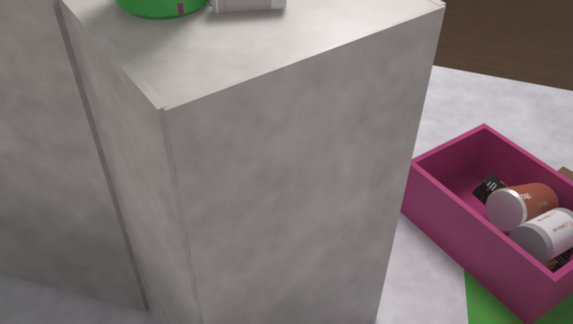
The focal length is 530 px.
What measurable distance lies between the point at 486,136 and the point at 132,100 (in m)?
0.78

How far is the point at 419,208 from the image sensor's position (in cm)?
95.2

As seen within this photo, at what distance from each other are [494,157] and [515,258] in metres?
0.27

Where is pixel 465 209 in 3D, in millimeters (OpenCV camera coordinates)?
(285, 76, 848)

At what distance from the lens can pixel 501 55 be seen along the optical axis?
2721 millimetres

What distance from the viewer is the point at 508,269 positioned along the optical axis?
818mm

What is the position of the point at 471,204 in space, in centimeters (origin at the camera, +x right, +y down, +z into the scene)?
(35.3, 8.2, 101.7)

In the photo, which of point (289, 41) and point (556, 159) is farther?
point (556, 159)

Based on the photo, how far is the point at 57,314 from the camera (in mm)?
839

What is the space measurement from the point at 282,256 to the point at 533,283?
0.44 m

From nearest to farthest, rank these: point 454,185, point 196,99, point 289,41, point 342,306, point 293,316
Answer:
point 196,99 < point 289,41 < point 293,316 < point 342,306 < point 454,185

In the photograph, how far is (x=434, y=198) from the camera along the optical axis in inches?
35.66

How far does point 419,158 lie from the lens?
938mm

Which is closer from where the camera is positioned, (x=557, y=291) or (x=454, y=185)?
(x=557, y=291)

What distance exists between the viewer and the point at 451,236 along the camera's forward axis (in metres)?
0.90

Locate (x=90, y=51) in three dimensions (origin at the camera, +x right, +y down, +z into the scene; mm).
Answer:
(-171, -97, 468)

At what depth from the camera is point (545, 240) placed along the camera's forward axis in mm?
788

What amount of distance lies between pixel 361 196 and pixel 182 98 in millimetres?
278

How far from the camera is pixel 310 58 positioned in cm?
41.8

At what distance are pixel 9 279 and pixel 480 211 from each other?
84.0 cm

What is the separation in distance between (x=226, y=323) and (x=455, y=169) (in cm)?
62.5

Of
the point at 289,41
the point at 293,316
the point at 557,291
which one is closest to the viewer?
the point at 289,41

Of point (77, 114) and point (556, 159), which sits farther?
point (556, 159)
